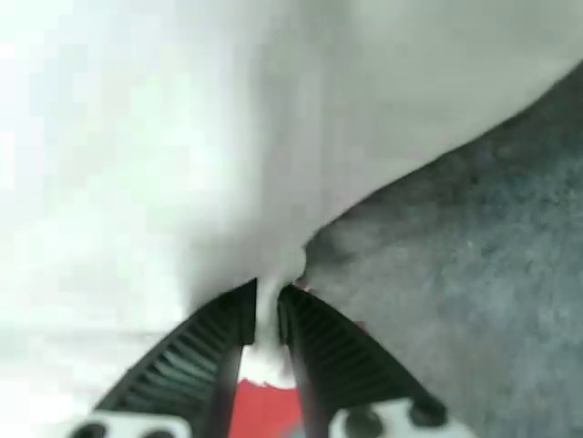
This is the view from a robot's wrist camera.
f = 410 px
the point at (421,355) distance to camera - 158 mm
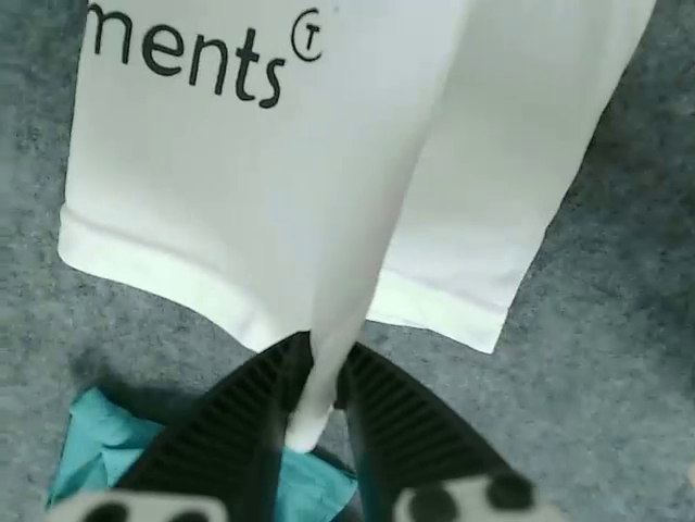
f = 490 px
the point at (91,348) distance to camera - 195 mm
